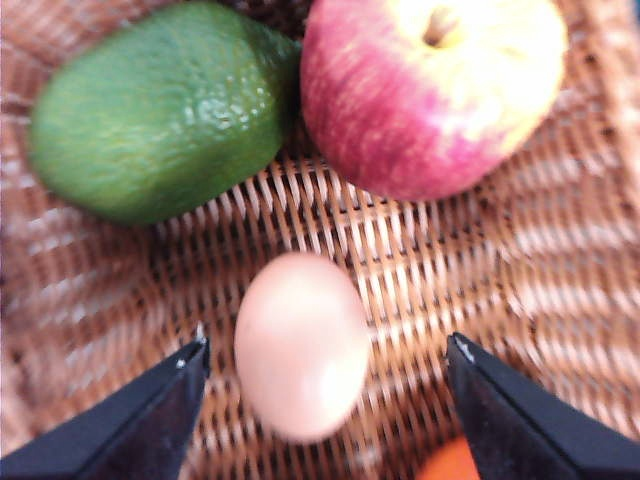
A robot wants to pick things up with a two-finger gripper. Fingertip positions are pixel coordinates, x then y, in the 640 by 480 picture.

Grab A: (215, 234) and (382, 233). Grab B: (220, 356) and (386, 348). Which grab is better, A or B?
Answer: B

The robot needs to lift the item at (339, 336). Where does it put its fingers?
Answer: [[213, 328], [393, 330]]

